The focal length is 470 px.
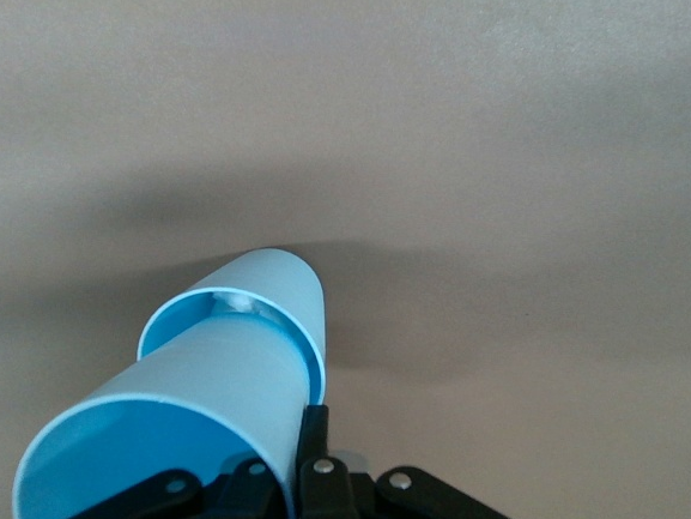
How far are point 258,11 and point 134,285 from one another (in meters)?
0.155

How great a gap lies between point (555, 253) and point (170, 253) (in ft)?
0.650

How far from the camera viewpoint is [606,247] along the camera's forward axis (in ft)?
0.751

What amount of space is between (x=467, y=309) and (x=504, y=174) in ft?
0.235

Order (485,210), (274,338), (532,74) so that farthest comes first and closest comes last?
(485,210), (532,74), (274,338)

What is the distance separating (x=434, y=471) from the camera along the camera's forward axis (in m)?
0.277

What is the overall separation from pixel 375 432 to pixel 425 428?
2.9 centimetres

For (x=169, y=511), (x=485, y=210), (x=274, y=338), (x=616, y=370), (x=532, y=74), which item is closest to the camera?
(x=169, y=511)

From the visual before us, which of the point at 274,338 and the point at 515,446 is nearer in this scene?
the point at 274,338

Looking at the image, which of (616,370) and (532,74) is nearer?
(532,74)

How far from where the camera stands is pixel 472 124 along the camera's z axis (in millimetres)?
216

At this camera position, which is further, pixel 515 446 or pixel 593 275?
pixel 515 446

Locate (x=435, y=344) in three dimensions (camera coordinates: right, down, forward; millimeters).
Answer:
(48, 46, 252)

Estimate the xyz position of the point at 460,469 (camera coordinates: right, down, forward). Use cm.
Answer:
(6.8, 12.5, 27.7)

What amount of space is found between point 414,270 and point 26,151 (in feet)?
0.690

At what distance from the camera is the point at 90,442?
14.1cm

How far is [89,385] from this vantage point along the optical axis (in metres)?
0.276

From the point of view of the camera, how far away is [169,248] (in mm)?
245

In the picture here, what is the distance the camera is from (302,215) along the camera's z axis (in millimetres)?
235

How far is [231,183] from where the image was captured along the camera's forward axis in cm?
23.2

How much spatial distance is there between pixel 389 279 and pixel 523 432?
120 millimetres

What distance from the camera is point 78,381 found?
10.85 inches

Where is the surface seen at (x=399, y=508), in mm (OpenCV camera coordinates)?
(12, 55, 103)
